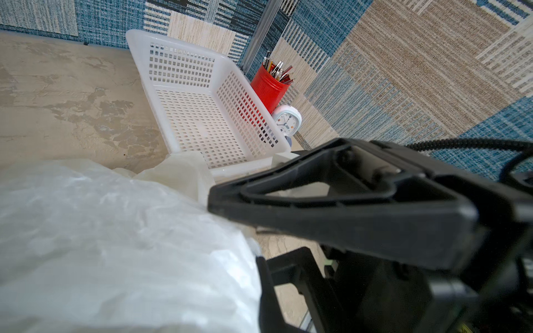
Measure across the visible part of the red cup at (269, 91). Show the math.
True size ≈ 9.6 cm
Edge pixels: (252, 79), (280, 99)
Size in the image = √((280 - 252)² + (99 - 79)²) = 34 px
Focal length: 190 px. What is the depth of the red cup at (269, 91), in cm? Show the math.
Distance from the camera = focal length × true size / size in the image = 190 × 9.6 / 34 = 53.6 cm
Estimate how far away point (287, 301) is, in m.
0.33
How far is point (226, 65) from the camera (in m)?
0.54
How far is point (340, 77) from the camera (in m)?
0.62
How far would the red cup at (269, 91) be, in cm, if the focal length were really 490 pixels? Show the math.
Distance from the camera = focal length × true size / size in the image = 490 × 9.6 / 34 = 138.4 cm
